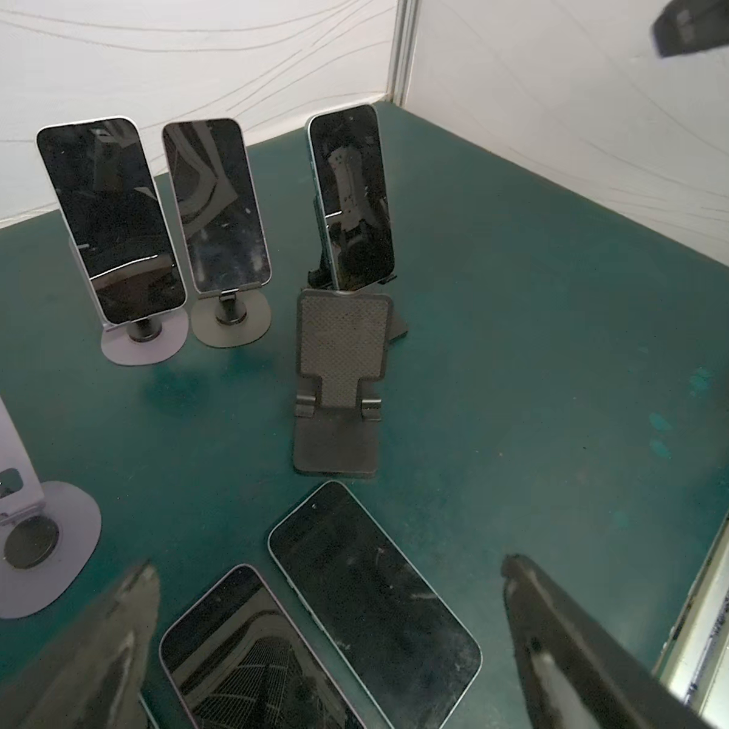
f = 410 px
Seen from the camera, would moving leftward make the gripper's sideways miss of the phone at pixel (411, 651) worse?
Yes.
From the viewpoint of someone looking back toward the camera, is the grey stand at pixel (233, 317) on their right or left?
Right.
